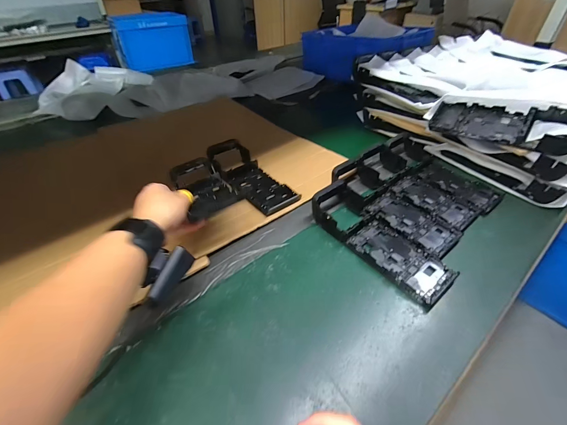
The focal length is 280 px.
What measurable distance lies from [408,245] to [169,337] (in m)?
0.343

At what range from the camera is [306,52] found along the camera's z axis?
3.623ft

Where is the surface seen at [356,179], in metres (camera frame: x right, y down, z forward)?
(0.144, -0.065, 0.549)

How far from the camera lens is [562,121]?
456 mm

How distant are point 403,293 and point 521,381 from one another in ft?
3.009

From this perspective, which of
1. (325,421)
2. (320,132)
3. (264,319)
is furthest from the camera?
(320,132)

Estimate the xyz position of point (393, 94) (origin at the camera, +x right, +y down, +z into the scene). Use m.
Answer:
(0.242, -0.260, 0.617)

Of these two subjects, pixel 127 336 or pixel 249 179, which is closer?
pixel 127 336

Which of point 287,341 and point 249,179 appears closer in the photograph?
point 287,341

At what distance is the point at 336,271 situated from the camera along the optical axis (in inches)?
15.31

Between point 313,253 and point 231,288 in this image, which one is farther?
point 313,253

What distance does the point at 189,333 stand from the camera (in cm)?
32.3

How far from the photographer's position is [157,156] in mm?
646

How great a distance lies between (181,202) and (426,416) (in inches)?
13.51

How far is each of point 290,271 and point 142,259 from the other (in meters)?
0.192

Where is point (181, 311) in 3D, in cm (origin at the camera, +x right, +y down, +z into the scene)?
(-12.7, 12.4, 34.5)

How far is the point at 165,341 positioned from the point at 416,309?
0.303 m

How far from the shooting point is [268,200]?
1.582 ft

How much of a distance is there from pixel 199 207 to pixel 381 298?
296 millimetres

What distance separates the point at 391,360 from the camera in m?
0.306

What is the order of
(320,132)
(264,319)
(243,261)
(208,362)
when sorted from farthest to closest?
1. (320,132)
2. (243,261)
3. (264,319)
4. (208,362)

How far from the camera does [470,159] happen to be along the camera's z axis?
546mm

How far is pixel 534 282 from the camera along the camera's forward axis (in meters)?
1.120
